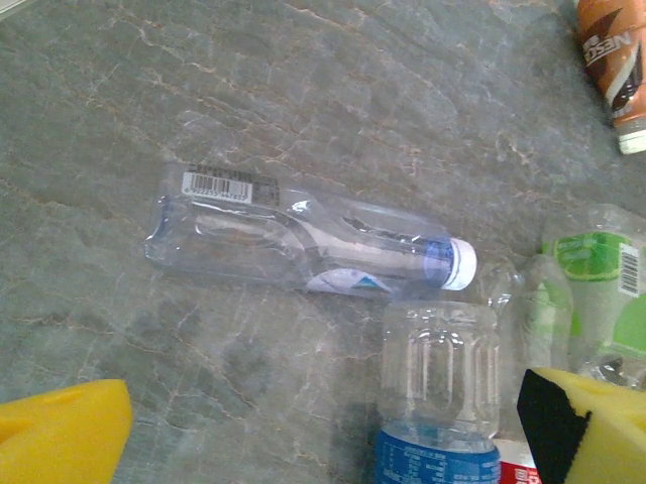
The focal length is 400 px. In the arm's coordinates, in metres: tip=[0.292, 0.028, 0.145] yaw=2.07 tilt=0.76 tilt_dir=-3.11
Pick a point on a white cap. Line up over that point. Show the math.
White cap: pixel (463, 264)
Going straight down, the gripper lands at: (228, 355)
Offset right in the picture: about 0.128 m
Offset up in the picture: about 0.050 m
Picture right, in the arm's axes = (cos(yaw), sin(yaw)) = (cos(2.07), sin(2.07)) = (-0.479, 0.878)
Picture up, in the arm's axes = (-sin(yaw), cos(yaw)) = (-0.878, -0.479)
Move = offset right * picture right + offset up * picture up = 0.128 * (-0.479, 0.878) + 0.050 * (-0.878, -0.479) = (-0.105, 0.088) m
Target = tip + move = (0.292, 0.028) + (-0.105, 0.088) = (0.187, 0.116) m
Length of the move = sqrt((-0.105)^2 + 0.088^2) = 0.137 m
Lined up before moving (within 0.02 m)? 0.137 >= 0.02, so no
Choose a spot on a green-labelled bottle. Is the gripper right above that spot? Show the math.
Green-labelled bottle: pixel (596, 292)
Going straight down, the gripper lands at: (228, 355)
Offset right in the picture: about 0.225 m
Offset up in the picture: about 0.035 m
Picture right, in the arm's axes = (cos(yaw), sin(yaw)) = (cos(2.07), sin(2.07)) = (-0.479, 0.878)
Picture up, in the arm's axes = (-sin(yaw), cos(yaw)) = (-0.878, -0.479)
Move = offset right * picture right + offset up * picture up = 0.225 * (-0.479, 0.878) + 0.035 * (-0.878, -0.479) = (-0.139, 0.181) m
Target = tip + move = (0.292, 0.028) + (-0.139, 0.181) = (0.153, 0.209) m
Length of the move = sqrt((-0.139)^2 + 0.181^2) = 0.228 m
Lined up (within 0.02 m)? 0.228 >= 0.02, so no
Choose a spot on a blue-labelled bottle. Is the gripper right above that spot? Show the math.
Blue-labelled bottle: pixel (440, 404)
Going straight down, the gripper lands at: (228, 355)
Offset right in the picture: about 0.096 m
Offset up in the picture: about -0.024 m
Picture right, in the arm's axes = (cos(yaw), sin(yaw)) = (cos(2.07), sin(2.07)) = (-0.479, 0.878)
Picture up, in the arm's axes = (-sin(yaw), cos(yaw)) = (-0.878, -0.479)
Move = offset right * picture right + offset up * picture up = 0.096 * (-0.479, 0.878) + (-0.024) * (-0.878, -0.479) = (-0.025, 0.096) m
Target = tip + move = (0.292, 0.028) + (-0.025, 0.096) = (0.267, 0.124) m
Length of the move = sqrt((-0.025)^2 + 0.096^2) = 0.099 m
Lined up (within 0.02 m)? 0.099 >= 0.02, so no
